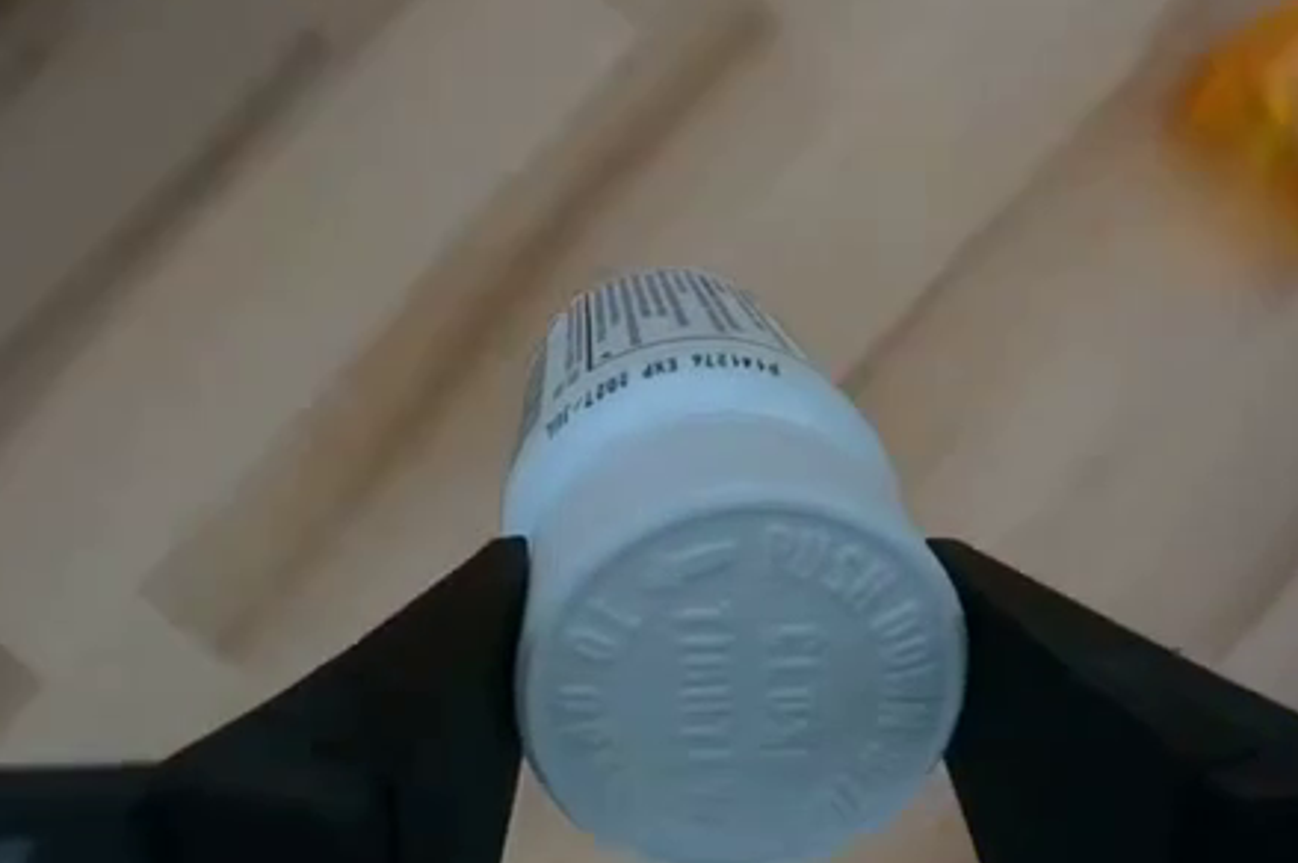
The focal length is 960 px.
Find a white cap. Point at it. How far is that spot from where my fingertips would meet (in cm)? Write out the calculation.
Where the fingertips would meet: at (737, 596), depth ≈ 11.0 cm
White cap: at (743, 622), depth ≈ 8.5 cm
Ahead = object depth − fingertip depth = 8.5 − 11.0 = -2.5 cm
Right of the fingertips ≈ -0.2 cm
Down from the fingertips ≈ -0.2 cm
Total distance = √(ahead² + right² + down²) = √((-2.5)² + (-0.2)² + (-0.2)²) = 2.5 cm
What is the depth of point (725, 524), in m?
0.083
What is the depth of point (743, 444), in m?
0.092
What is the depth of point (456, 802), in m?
0.077
